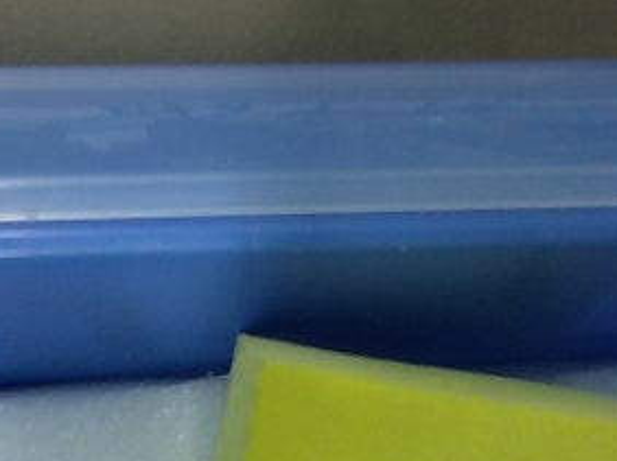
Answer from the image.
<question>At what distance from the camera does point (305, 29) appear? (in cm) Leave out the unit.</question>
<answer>21.5</answer>
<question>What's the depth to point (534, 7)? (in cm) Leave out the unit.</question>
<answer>22.0</answer>
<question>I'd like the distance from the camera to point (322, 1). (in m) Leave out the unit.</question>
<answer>0.216</answer>
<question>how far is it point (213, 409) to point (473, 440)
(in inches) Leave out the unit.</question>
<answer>2.9</answer>
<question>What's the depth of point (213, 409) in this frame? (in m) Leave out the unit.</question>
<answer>0.186</answer>
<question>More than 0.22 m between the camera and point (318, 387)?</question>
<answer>no</answer>
